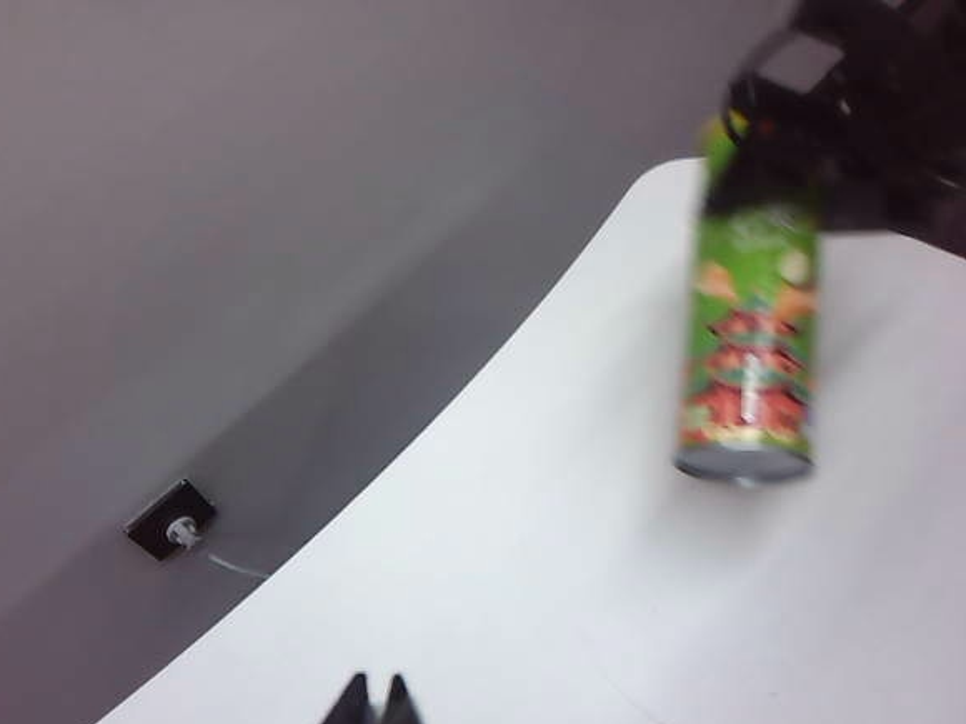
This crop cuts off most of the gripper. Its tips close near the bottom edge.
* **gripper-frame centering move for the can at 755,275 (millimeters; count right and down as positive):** [159, 49]
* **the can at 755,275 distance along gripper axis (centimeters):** 30
